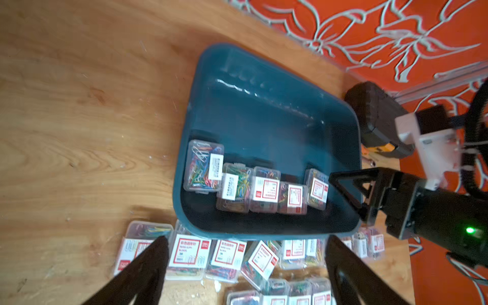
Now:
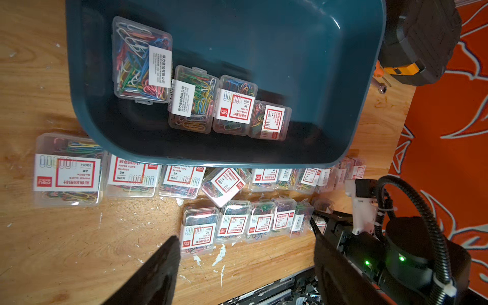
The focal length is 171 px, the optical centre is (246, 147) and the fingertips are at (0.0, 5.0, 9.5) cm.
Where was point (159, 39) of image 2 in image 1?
[215, 149]
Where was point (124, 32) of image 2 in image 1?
[195, 148]
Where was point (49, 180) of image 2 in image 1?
[127, 263]
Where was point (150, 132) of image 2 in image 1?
[203, 214]
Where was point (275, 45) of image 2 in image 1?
[287, 142]
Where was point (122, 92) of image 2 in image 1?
[191, 186]
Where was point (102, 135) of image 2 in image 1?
[185, 215]
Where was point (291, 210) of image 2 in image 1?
[326, 291]
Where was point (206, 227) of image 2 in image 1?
out of view
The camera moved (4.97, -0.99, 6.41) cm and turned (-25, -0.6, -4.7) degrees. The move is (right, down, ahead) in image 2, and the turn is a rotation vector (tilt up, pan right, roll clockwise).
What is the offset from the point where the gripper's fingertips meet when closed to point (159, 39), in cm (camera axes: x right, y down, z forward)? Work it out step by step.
In image 1: (215, 149)
Lens distortion: small
Corrected for the turn = (215, 149) rotated by (25, 0.6, 4.7) degrees = (217, 67)
Parallax in x = 217 - 159 = 58 px
Pixels from centre = 217 - 246 = -29 px
Depth = (focal length * move right - pixels from centre * move ahead) / parallax = (171 * 4.97 - (-29) * 6.41) / 58 = (849.87 - (-185.89)) / 58 = 1035.76 / 58 = 17.9 cm
Right of the camera: about -9.2 cm
Down from the camera: about -10.6 cm
From the fingertips = (right, down, depth) - fingertips = (-9.2, -10.6, 17.9) - (0.0, 5.0, 9.5) = (-9.2, -15.6, 8.4) cm
Between the fingers? no
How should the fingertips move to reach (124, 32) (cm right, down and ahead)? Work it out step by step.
In image 1: (195, 148)
Lens distortion: small
Corrected for the turn = (195, 148) rotated by (25, 0.6, 4.7) degrees = (195, 64)
Parallax in x = 195 - 124 = 71 px
Pixels from centre = 195 - 246 = -51 px
Depth = (focal length * move right - pixels from centre * move ahead) / parallax = (171 * 4.97 - (-51) * 6.41) / 71 = (849.87 - (-326.91)) / 71 = 1176.78 / 71 = 16.6 cm
Right of the camera: about -12.0 cm
Down from the camera: about -10.5 cm
From the fingertips = (right, down, depth) - fingertips = (-12.0, -10.5, 16.6) - (0.0, 5.0, 9.5) = (-12.0, -15.5, 7.1) cm
Between the fingers? no
